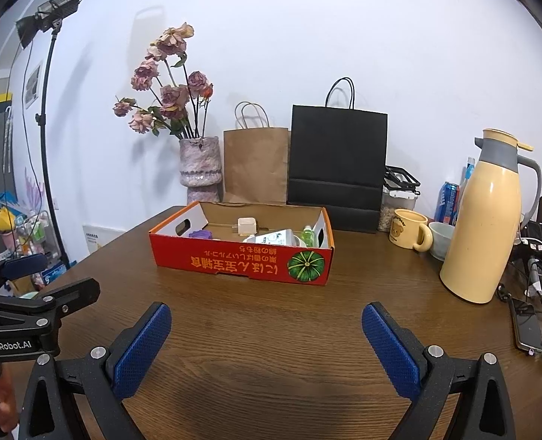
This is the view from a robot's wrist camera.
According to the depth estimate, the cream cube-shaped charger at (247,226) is 54 cm from the camera.
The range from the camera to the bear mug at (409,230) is 49 cm.
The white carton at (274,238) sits 39 cm from the camera.
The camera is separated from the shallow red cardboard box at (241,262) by 37 cm.
